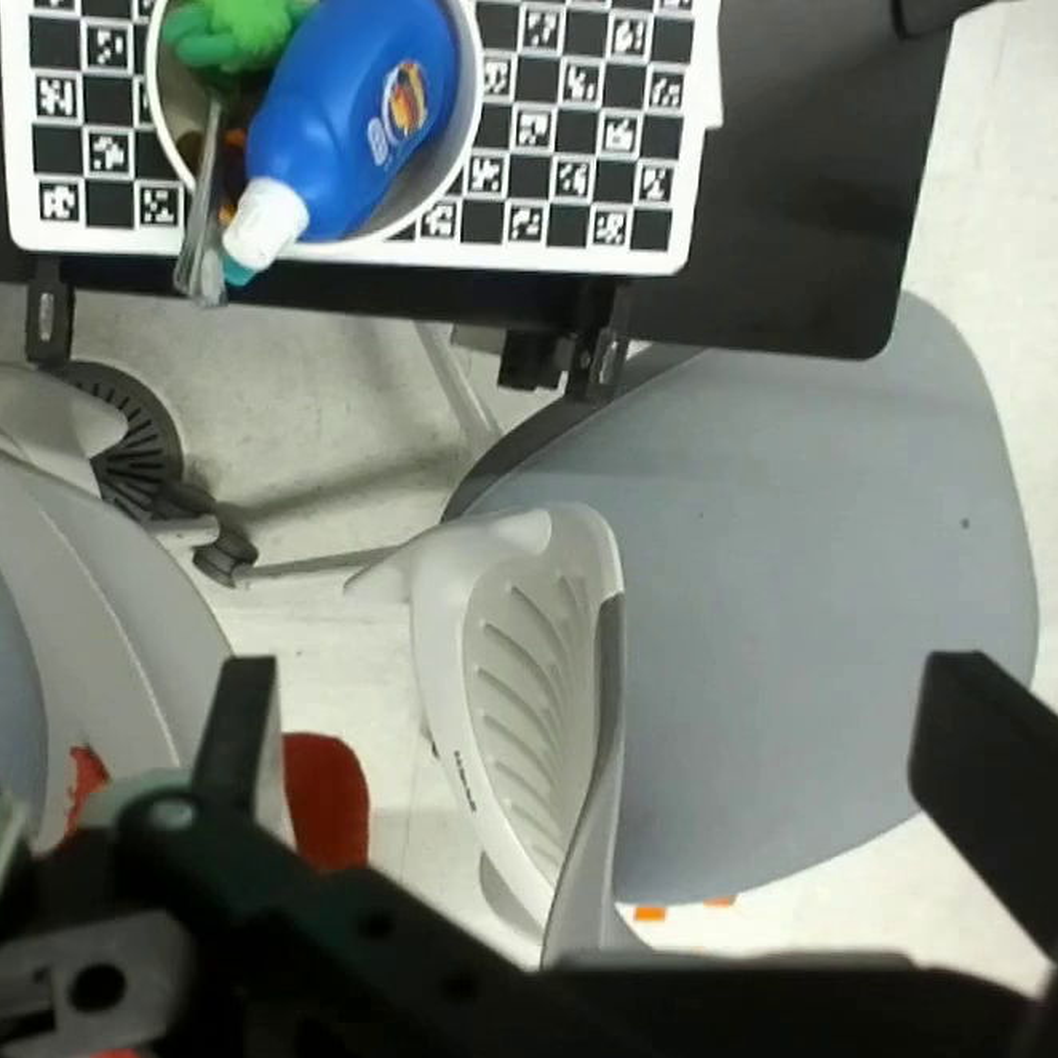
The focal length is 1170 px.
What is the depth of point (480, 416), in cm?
133.8
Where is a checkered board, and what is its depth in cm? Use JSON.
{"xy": [569, 194], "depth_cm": 49.8}
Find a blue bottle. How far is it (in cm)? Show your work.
Location: (357, 106)
Edges: (261, 104), (397, 172)
Size in the image = sqrt((397 - 261)**2 + (172 - 104)**2) = 152 px
True size ~ 5.4 cm
Depth = focal length * true size / size in the image = 1170 * 5.4 / 152 = 41.6 cm
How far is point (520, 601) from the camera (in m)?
0.70
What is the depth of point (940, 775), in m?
0.16
